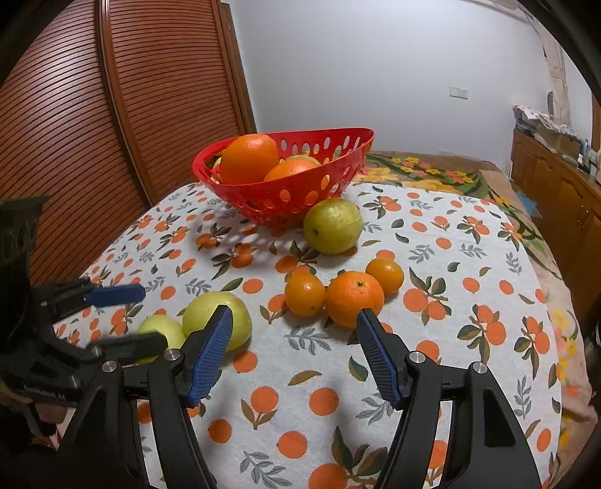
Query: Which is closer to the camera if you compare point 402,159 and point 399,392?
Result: Point 399,392
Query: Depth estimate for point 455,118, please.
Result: ~1382 millimeters
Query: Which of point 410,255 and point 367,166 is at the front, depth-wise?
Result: Point 410,255
